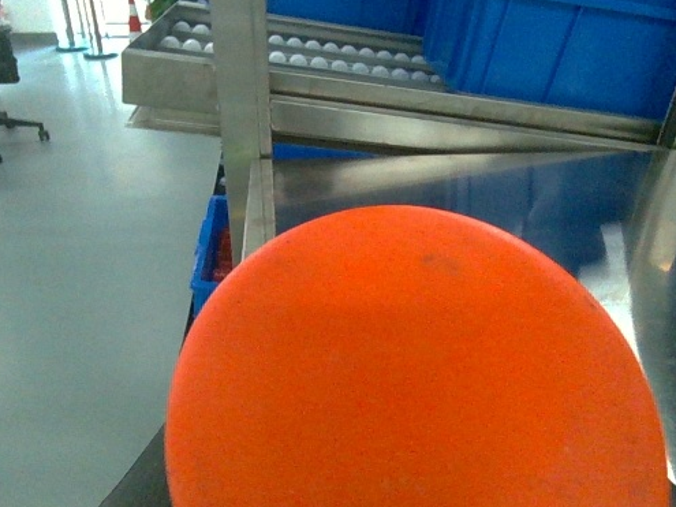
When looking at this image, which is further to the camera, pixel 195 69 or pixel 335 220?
pixel 195 69

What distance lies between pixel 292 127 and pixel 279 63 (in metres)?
0.249

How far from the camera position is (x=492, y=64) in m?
0.802

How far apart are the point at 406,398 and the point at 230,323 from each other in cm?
2.4

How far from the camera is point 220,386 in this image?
0.218 ft

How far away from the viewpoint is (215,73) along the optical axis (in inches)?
27.51

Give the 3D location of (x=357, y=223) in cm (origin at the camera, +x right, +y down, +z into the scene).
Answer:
(0.3, -0.4, 7.7)

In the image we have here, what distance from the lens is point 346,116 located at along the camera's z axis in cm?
72.4

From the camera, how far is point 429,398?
6.5cm

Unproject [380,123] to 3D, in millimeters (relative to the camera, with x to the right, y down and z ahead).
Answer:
(56, -175, 734)

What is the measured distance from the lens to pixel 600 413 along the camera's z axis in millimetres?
65

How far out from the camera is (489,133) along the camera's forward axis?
758 mm

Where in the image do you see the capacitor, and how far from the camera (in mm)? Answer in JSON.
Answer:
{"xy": [415, 391], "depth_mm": 65}

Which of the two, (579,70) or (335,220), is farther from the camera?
(579,70)

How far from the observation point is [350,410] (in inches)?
2.53

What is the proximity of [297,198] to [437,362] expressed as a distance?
57.0cm

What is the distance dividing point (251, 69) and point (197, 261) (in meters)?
0.472
